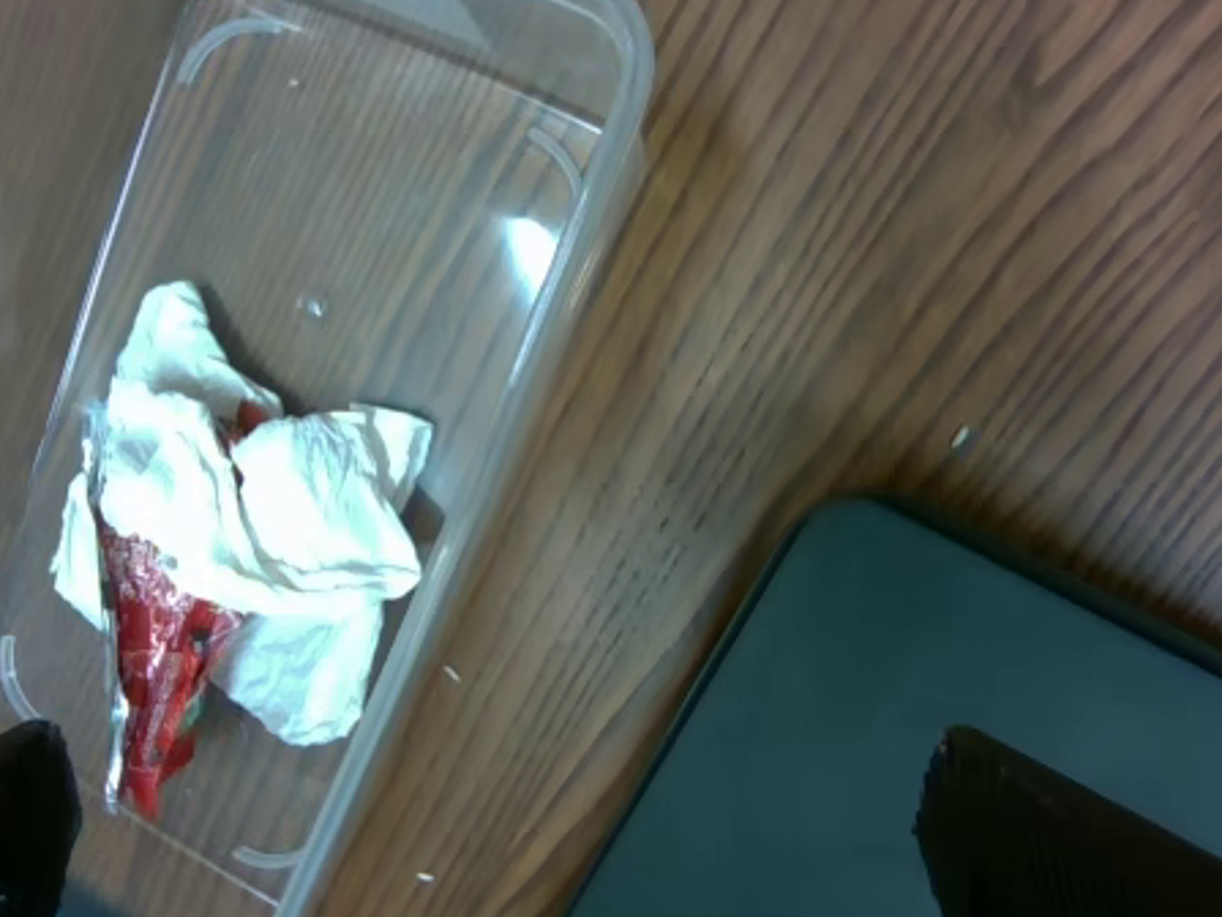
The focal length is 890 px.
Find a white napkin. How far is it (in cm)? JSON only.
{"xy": [287, 547], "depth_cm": 26.0}
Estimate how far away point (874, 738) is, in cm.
25.2
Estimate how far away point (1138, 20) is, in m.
0.216
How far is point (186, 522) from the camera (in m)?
0.264
